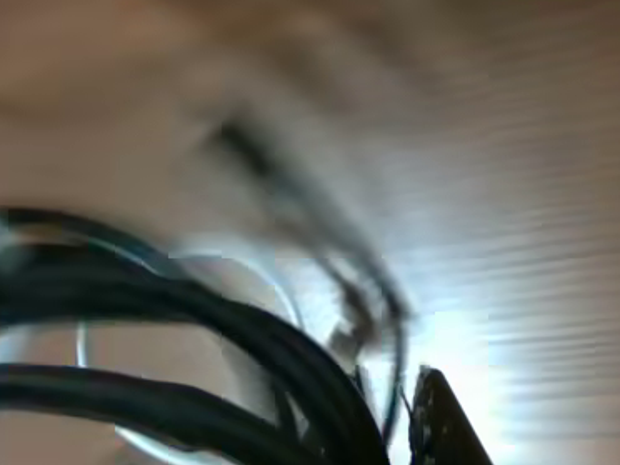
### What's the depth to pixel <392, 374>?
~213 mm

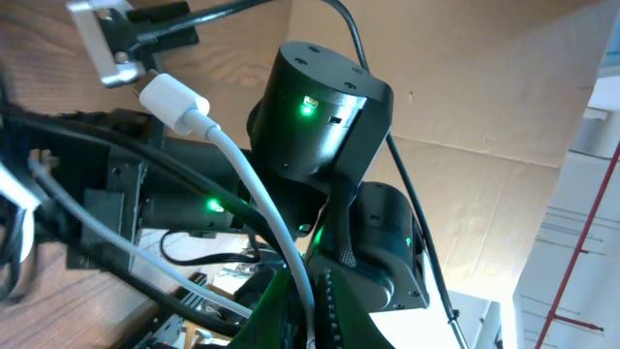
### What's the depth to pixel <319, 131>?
~153 mm

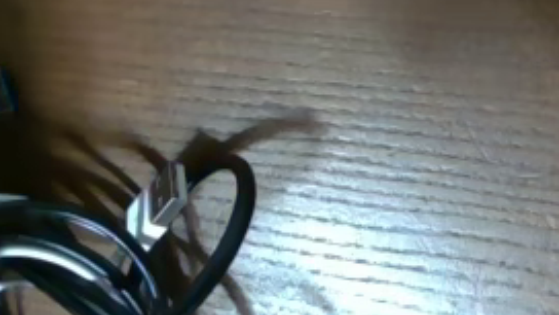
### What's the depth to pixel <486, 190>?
~161 mm

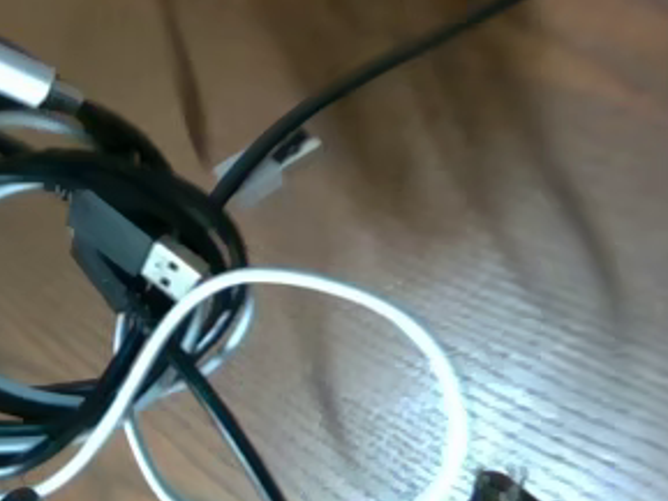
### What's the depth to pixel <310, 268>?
~261 mm

